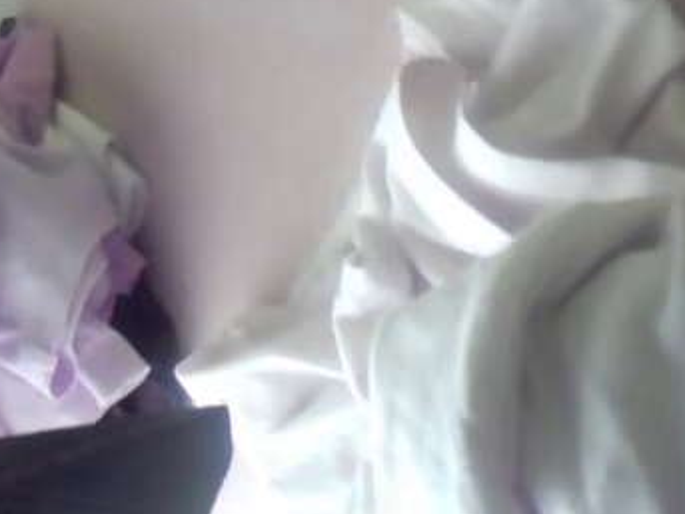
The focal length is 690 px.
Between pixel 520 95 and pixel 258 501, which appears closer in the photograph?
pixel 520 95

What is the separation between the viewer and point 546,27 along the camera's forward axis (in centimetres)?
15.2

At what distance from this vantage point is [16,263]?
280mm

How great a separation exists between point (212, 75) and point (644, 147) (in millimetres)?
193

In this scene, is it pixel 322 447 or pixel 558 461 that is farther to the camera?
pixel 322 447

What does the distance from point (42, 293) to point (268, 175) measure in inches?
4.40

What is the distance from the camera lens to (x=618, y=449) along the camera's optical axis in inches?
3.27

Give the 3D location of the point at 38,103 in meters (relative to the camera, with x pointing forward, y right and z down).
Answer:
(0.366, -0.178, -0.087)

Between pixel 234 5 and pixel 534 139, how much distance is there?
0.167 meters

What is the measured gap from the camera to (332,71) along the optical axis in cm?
23.1

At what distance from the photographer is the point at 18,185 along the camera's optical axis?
29.2 centimetres

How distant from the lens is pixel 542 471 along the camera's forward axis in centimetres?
9.0

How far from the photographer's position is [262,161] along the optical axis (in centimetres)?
26.4

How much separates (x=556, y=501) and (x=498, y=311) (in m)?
0.028

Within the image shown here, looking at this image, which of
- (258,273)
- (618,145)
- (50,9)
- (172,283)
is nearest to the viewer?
(618,145)

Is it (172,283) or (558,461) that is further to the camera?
(172,283)

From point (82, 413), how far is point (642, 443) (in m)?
0.274

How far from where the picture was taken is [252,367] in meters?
0.212

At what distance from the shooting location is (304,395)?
214mm

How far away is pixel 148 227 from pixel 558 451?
10.98 inches

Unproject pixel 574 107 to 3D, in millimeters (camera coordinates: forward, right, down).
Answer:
(144, 51, -33)

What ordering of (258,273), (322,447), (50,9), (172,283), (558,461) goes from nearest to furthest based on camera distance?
(558,461) → (322,447) → (258,273) → (172,283) → (50,9)

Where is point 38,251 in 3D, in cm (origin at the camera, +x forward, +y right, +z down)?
(27.9, -13.2, -0.2)
